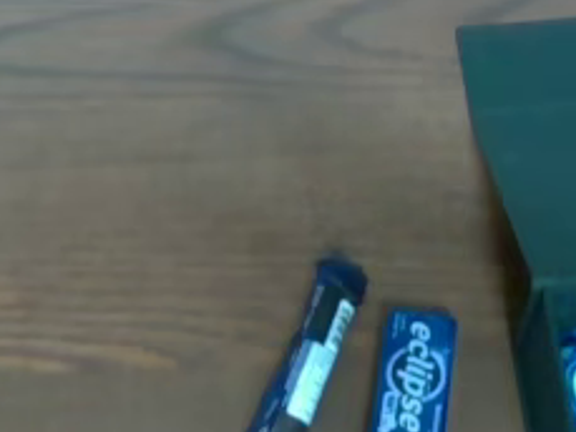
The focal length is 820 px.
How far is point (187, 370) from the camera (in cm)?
46.9
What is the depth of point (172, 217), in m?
0.520
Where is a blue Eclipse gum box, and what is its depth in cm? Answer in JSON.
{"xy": [421, 327], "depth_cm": 44.6}
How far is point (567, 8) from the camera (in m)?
0.581
